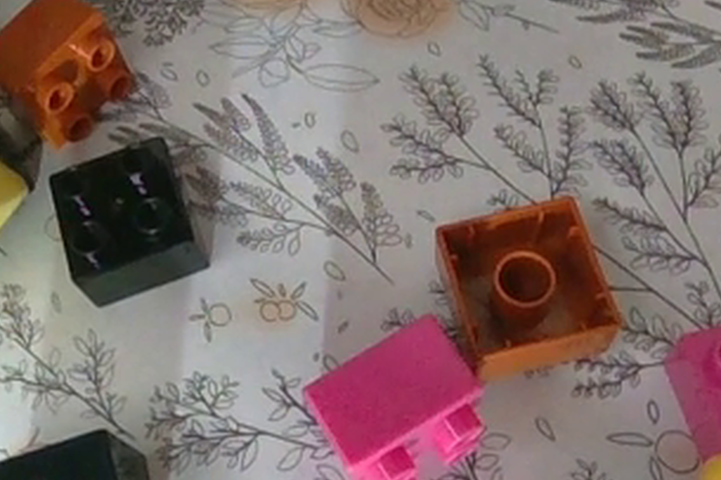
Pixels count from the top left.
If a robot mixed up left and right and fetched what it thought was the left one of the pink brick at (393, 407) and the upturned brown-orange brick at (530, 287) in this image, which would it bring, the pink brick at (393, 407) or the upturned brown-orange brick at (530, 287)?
the upturned brown-orange brick

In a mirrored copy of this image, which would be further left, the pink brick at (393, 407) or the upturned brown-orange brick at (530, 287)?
the upturned brown-orange brick

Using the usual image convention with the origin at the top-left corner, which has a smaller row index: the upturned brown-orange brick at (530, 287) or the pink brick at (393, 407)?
the upturned brown-orange brick

